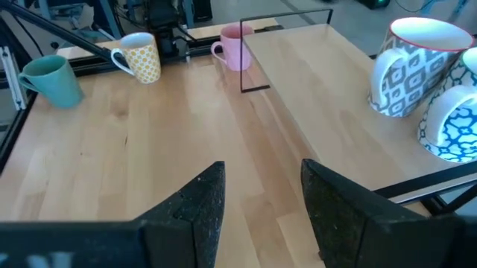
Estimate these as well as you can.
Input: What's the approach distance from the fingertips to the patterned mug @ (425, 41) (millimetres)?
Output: 199 mm or so.
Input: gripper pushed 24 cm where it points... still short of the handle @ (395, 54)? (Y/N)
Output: N.
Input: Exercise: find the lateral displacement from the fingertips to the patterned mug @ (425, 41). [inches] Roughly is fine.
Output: My estimate is 8 in to the right.
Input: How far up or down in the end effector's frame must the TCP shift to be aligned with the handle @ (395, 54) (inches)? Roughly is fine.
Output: It's 2 in up.
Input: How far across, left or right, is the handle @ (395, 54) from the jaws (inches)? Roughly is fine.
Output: That's 6 in to the right.
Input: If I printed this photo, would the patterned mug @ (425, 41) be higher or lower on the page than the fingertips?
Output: In the photo, the patterned mug @ (425, 41) appears higher than the fingertips.
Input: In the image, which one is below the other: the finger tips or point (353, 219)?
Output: Point (353, 219) appears below the finger tips in the image.
